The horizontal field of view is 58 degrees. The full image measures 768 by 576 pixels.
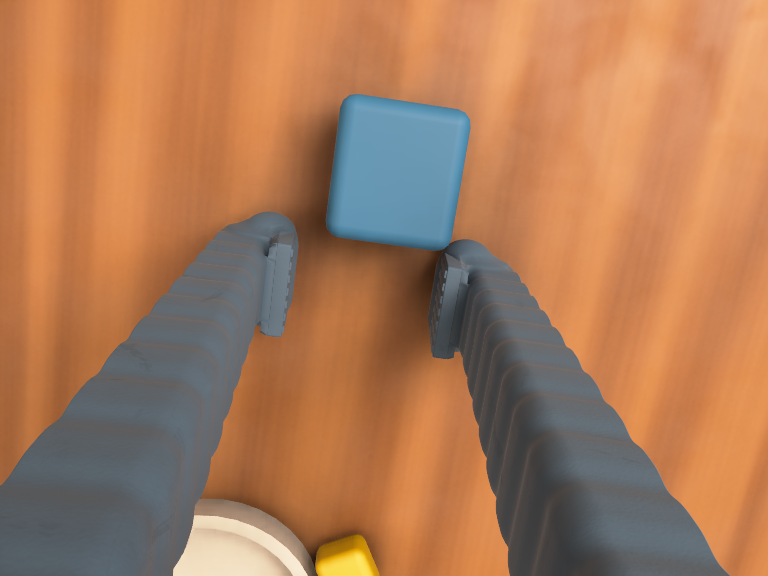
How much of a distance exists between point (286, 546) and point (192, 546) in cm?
5.1

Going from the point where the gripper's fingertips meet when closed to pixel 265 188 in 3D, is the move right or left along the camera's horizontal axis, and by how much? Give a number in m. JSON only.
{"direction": "left", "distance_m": 0.044}

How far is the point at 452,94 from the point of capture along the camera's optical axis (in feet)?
0.990

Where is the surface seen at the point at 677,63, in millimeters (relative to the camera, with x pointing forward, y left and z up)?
(300, -127, 97)

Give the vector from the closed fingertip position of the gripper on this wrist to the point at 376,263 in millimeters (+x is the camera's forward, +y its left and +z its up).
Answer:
(16, -5, 9)

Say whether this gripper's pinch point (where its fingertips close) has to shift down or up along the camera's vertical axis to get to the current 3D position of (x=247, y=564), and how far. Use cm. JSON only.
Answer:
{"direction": "down", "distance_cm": 14.3}

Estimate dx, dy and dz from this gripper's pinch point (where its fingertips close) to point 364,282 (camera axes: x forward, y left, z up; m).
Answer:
(0.018, 0.000, 0.000)

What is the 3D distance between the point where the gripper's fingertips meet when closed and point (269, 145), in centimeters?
7.4

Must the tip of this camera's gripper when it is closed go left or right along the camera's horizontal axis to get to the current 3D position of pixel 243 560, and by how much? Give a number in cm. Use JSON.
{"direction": "left", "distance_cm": 6.3}

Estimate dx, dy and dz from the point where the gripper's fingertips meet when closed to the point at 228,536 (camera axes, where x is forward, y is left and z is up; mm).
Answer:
(47, 70, -128)

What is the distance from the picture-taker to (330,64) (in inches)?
11.72

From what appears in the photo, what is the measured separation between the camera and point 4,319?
1.057ft

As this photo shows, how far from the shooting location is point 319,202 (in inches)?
12.28

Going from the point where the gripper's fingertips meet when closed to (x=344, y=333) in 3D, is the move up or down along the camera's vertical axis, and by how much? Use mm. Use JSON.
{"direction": "down", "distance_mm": 24}

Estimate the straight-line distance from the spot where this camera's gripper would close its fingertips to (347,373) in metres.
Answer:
0.053

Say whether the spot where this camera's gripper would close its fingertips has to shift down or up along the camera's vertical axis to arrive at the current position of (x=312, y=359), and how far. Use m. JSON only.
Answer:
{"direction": "down", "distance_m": 0.036}

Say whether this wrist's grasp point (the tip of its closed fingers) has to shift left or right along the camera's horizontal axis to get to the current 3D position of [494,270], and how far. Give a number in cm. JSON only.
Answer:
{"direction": "right", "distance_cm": 5.4}

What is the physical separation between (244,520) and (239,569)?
3.8 centimetres

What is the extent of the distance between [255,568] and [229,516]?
0.040m

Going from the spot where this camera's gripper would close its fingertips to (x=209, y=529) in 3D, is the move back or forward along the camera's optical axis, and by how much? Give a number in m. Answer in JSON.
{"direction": "forward", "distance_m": 0.046}
